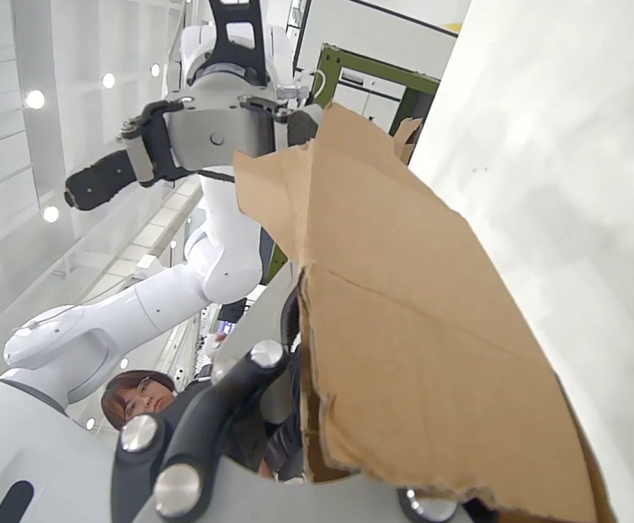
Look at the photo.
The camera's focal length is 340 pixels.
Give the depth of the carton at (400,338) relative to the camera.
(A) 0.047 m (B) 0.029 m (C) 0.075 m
(C)
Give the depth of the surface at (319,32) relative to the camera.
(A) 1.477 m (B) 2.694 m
(A)
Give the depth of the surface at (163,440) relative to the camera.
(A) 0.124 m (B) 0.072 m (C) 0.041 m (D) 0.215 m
(B)
